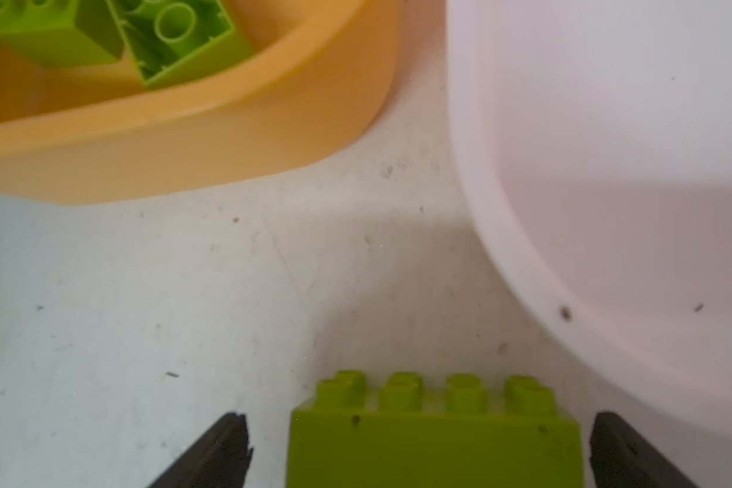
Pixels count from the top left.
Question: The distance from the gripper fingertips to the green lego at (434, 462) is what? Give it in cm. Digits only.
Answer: 1.0

